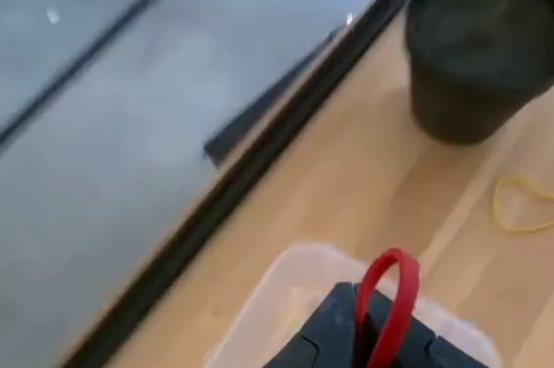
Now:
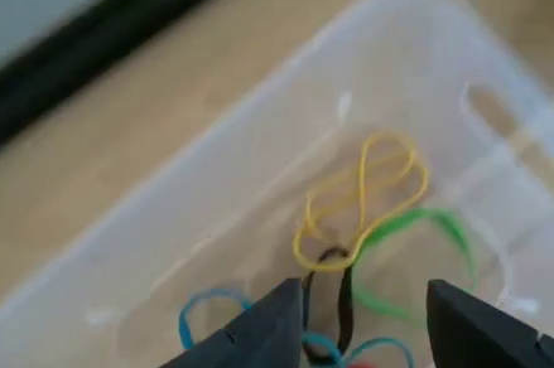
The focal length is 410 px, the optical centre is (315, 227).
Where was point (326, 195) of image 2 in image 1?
hidden
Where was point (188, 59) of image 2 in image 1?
[195, 290]
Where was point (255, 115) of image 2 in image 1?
[243, 313]
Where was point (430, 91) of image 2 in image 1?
[348, 263]
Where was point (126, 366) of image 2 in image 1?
out of view
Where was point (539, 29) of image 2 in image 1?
[404, 203]
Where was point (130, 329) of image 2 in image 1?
out of view
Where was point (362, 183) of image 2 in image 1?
hidden
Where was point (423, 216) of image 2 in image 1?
hidden
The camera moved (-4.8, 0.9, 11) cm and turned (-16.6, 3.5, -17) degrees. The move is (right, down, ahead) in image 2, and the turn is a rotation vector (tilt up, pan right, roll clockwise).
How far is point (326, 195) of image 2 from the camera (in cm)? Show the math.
Match in image 1: hidden, so can't triangulate
Estimated depth ≈ 20.1 cm
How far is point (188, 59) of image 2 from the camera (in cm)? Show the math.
Match in image 1: (195, 290)
Lens distortion: small
Corrected for the turn = (195, 290) rotated by (16.6, -3.5, 17) degrees = (170, 129)
Shift in y = 129 - 59 = 70 px
Pixels from centre = 129 - 227 = -98 px
Depth = (focal length * move down - pixels from centre * move ahead) / shift = (410 * 0.9 - (-98) * 11) / 70 = (369 - (-1078)) / 70 = 1447 / 70 = 20.7 cm
